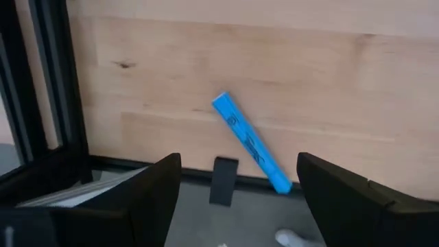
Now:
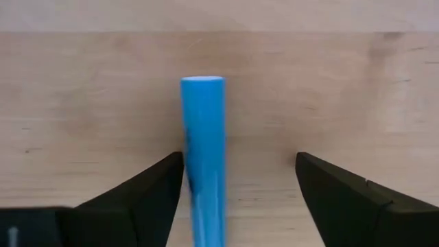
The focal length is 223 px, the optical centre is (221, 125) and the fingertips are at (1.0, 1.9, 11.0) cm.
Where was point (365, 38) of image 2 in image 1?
[353, 36]
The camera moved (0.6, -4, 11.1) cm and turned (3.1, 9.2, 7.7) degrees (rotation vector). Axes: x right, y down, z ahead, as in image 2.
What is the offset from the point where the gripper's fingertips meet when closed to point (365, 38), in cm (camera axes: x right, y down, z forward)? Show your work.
Same point in image 1: (353, 36)
Lens distortion: small
With the camera's turn undone = (353, 36) rotated by (-3.1, -9.2, -7.7) degrees = (296, 42)
Disparity in x = 296 − 365 = -69 px
Pixels from centre = 296 − 221 = 75 px
Depth = (focal length × move right − pixels from centre × move ahead) / disparity = (223 × 0.6 − 75 × 11.1) / (-69) = (133.8 − 832.5) / (-69) = -698.7 / (-69) = 10.1 cm
Right of the camera = (x − centre x) × depth / focal length = (365 − 221) × 10.1 / 223 = 6.5 cm
Down from the camera = (y − centre y) × depth / focal length = (38 − 125) × 10.1 / 223 = -3.9 cm
From the fingertips = (right, down, depth) − fingertips = (6.5, -3.9, 10.1) − (1.0, 1.9, 11.0) = (5.5, -5.8, -0.9) cm
Is that point where the fingertips would close? no
